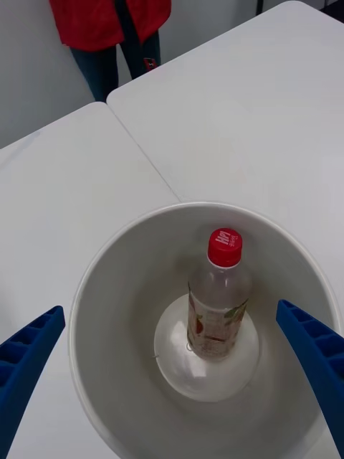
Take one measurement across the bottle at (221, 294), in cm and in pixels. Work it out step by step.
True size ≈ 5.4 cm
Edges: (189, 286), (246, 301)
Size in pixels = √((246 − 189)² + (301 − 286)²) = 59 px
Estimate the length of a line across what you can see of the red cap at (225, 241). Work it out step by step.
True size ≈ 3.3 cm
Edges: (223, 267), (227, 228)
Size in pixels = √((227 − 223)² + (267 − 228)²) = 39 px
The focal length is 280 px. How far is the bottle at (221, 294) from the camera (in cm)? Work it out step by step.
Distance = focal length × true size ÷ size in pixels = 280 × 5.4 ÷ 59 = 25.6 cm
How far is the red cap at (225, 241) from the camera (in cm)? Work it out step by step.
Distance = focal length × true size ÷ size in pixels = 280 × 3.3 ÷ 39 = 23.7 cm
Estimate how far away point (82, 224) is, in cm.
53.7
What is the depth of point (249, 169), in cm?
53.9
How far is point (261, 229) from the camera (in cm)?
25.2
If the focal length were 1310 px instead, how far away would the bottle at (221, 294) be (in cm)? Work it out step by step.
Distance = focal length × true size ÷ size in pixels = 1310 × 5.4 ÷ 59 = 119.9 cm
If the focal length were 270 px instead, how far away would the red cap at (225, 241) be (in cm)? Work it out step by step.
Distance = focal length × true size ÷ size in pixels = 270 × 3.3 ÷ 39 = 22.8 cm
